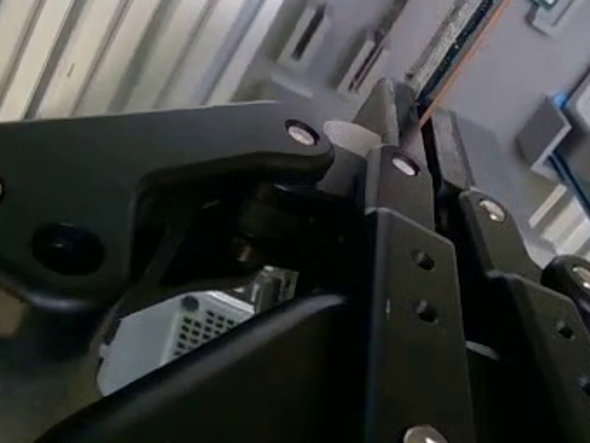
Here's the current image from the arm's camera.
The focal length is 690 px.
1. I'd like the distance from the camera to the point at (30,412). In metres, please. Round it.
~0.07 metres
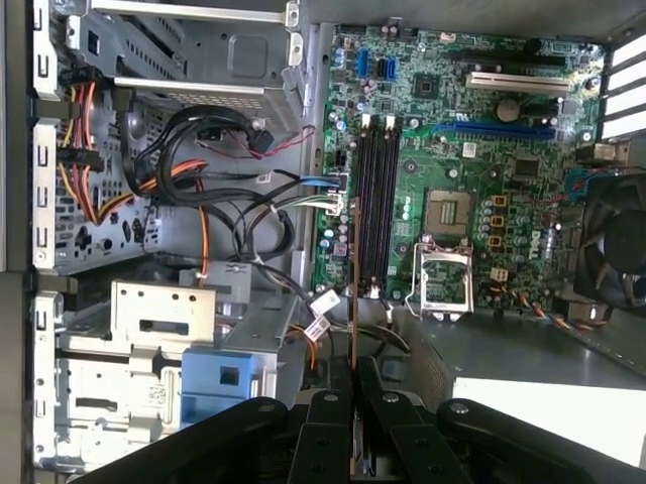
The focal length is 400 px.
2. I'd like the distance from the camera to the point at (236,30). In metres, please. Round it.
~0.36 metres
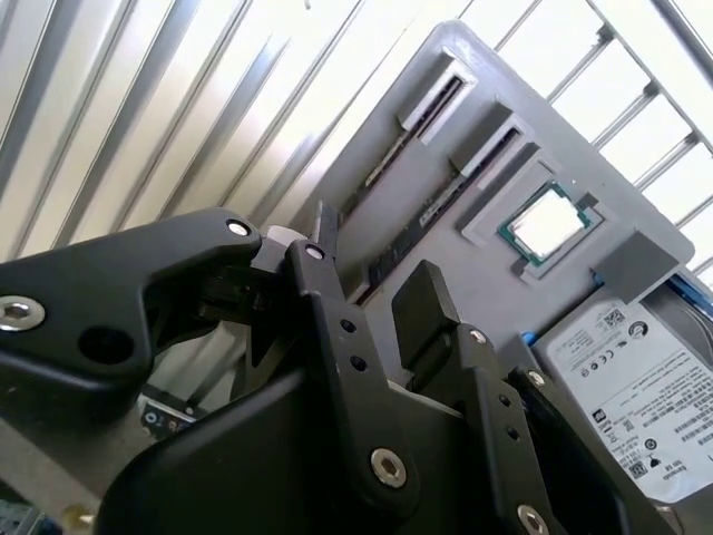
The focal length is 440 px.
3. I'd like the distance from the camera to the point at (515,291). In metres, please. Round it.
~0.27 metres
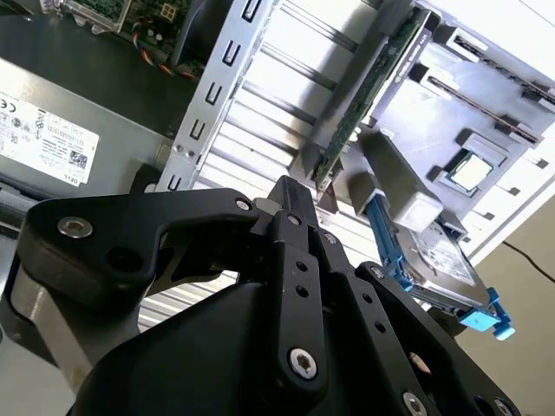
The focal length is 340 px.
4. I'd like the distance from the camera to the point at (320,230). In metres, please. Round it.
~0.13 metres
